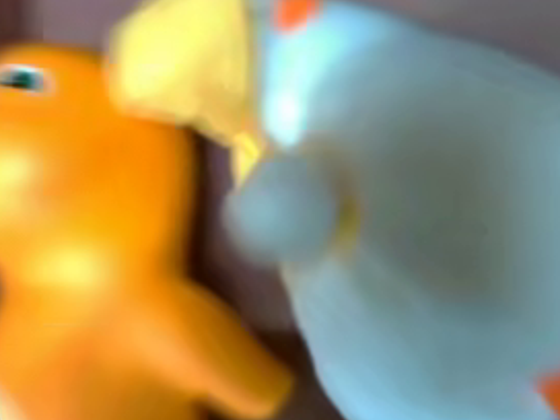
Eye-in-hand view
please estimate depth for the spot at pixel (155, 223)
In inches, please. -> About 6.3 in
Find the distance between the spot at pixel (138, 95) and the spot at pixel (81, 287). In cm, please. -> About 4.5 cm
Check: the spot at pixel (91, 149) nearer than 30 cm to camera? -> Yes
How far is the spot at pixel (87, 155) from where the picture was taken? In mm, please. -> About 149 mm
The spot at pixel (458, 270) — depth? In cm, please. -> About 12.8 cm
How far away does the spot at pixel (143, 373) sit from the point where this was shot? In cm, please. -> About 15.5 cm
